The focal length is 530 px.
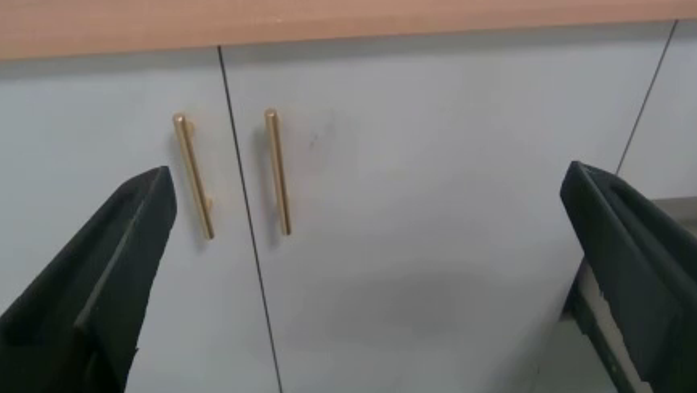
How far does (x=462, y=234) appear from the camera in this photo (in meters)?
0.612

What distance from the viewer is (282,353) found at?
2.387ft

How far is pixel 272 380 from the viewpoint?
0.771 metres

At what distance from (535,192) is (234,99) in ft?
1.105

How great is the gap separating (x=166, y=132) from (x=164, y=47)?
0.088 m

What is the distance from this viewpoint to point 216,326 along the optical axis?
0.668m

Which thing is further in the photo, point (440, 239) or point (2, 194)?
point (440, 239)

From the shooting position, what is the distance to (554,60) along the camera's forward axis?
1.567 ft

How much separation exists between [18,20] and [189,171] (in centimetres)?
18.0

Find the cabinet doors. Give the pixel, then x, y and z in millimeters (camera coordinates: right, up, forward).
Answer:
[432, 232], at (93, -41, 603)

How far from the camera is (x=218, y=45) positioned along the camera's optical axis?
42.9 centimetres

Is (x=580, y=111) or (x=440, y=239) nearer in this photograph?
(x=580, y=111)

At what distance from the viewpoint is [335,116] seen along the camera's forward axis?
484 mm

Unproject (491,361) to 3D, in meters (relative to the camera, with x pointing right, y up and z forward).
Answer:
(0.215, -0.250, 0.802)

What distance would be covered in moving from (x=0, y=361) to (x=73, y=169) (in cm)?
46.6

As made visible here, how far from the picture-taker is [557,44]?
0.467 m

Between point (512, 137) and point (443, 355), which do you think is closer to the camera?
point (512, 137)

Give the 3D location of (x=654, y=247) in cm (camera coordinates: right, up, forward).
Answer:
(5.6, -0.9, 9.8)
